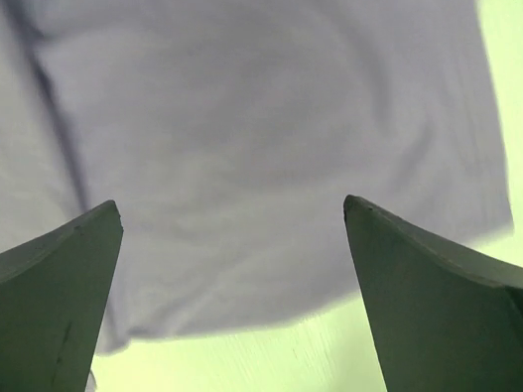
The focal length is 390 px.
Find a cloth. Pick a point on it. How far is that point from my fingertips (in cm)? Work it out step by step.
Where the fingertips would meet: at (232, 205), depth ≈ 14.9 cm
Cloth: at (249, 71), depth ≈ 29.7 cm
Forward = object depth - fingertip depth = 29.7 - 14.9 = 14.8 cm
Right of the fingertips ≈ 1.2 cm
Down from the fingertips ≈ -8.5 cm
Total distance = √(forward² + right² + down²) = √(14.8² + 1.2² + (-8.5)²) = 17.1 cm
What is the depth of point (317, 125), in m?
0.30
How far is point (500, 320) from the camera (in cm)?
6.2
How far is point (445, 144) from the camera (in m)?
0.28
